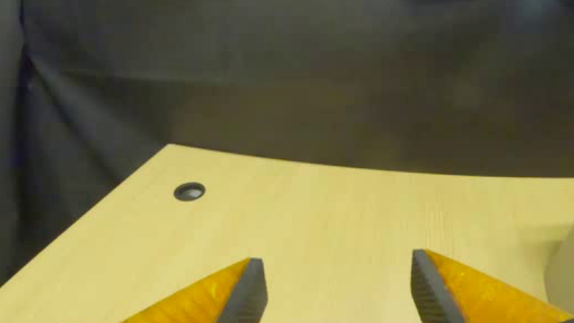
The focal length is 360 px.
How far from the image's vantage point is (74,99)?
0.87 meters

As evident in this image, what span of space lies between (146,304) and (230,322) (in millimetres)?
449

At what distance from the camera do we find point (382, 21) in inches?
20.15

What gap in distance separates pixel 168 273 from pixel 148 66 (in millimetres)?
490

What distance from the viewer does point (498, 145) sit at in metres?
0.57

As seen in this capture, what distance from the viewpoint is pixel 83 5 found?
684 mm

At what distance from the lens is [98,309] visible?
44.1cm

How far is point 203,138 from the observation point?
788 mm

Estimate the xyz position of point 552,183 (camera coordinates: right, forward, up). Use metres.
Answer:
(0.576, 0.629, -0.085)

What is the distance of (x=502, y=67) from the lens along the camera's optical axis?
1.600ft

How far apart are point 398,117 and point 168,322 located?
0.58m

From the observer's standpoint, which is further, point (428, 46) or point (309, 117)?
point (309, 117)

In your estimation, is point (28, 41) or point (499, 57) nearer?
point (499, 57)

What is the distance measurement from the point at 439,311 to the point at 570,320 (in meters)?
0.04

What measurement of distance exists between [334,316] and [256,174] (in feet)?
1.33

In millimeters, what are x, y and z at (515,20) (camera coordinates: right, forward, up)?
(361, 433, 240)

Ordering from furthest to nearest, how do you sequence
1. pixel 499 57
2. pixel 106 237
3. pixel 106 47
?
pixel 106 47 → pixel 106 237 → pixel 499 57

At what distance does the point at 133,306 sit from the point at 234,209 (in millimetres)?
288

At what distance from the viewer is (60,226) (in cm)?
99.7

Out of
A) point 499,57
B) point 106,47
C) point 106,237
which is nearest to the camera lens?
point 499,57

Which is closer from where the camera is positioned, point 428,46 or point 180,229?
point 428,46

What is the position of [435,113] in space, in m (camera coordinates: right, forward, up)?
(0.259, 0.577, 0.090)

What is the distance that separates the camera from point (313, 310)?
1.500ft
